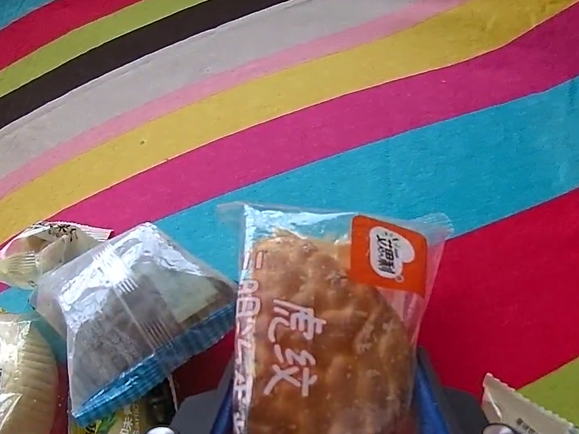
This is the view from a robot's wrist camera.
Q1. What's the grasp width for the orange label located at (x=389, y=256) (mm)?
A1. approx. 24 mm

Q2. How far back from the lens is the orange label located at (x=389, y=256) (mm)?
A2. approx. 117 mm

